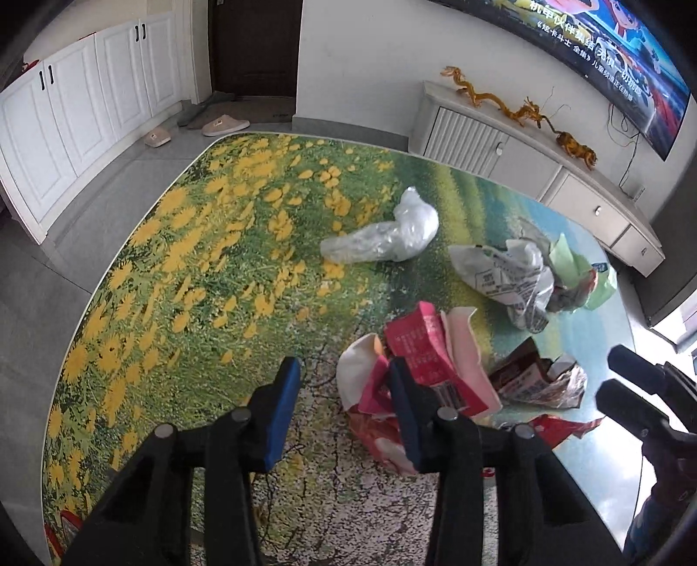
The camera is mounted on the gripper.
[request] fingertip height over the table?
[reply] around 2.1 cm
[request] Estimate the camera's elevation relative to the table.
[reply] around 15.0 cm
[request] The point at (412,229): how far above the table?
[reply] around 2.9 cm
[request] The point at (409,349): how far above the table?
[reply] around 2.0 cm
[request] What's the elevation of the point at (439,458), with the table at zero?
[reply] around 7.7 cm
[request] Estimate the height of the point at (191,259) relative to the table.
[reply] around 0.0 cm
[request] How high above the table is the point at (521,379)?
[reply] around 3.0 cm
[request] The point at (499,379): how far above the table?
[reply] around 2.1 cm
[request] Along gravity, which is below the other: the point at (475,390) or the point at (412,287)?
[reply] the point at (412,287)
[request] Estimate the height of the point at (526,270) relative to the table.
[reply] around 4.2 cm
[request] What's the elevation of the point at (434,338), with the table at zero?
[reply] around 3.0 cm
